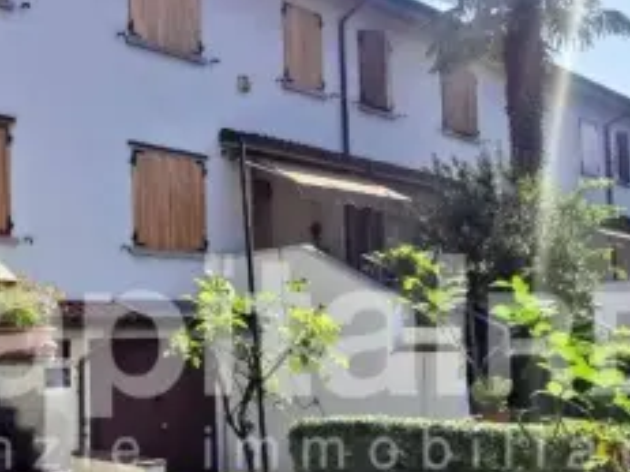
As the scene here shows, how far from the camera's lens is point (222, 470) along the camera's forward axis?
43.1 ft

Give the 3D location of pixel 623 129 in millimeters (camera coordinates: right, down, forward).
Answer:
(9786, -3356, 32231)

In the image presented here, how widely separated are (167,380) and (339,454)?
4319mm

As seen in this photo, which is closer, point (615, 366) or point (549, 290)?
point (615, 366)

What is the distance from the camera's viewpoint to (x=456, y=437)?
9.22 m

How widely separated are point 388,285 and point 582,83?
51.6ft

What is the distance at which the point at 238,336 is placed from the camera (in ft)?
17.1

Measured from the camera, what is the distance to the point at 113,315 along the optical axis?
12.3m

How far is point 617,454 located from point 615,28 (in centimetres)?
2094

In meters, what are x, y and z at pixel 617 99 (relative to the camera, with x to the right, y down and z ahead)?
(9.16, -4.15, 30.80)

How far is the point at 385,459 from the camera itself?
965 centimetres

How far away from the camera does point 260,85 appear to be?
17.0m

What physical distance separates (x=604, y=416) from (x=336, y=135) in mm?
13578

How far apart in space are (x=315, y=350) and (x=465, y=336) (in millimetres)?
10818

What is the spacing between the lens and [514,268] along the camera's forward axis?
57.1 ft

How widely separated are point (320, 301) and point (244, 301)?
879 centimetres

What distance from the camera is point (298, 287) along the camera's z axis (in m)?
5.15

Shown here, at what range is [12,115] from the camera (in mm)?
12453

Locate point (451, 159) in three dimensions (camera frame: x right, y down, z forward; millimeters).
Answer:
(2848, -1628, 20752)
